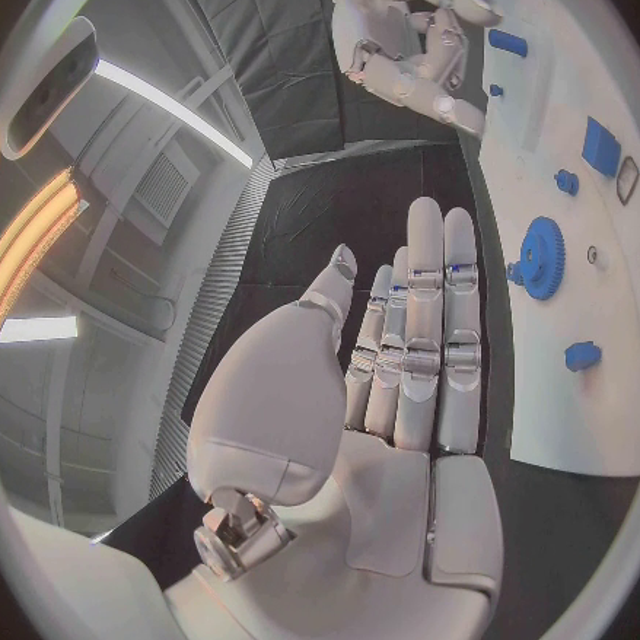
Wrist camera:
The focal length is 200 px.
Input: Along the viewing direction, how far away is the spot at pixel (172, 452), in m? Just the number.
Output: 1.06
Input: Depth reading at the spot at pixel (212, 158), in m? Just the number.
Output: 1.85
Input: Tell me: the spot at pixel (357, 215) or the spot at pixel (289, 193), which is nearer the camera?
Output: spot at pixel (357, 215)
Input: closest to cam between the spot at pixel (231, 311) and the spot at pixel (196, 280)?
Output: spot at pixel (231, 311)
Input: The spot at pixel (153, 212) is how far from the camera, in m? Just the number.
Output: 1.44
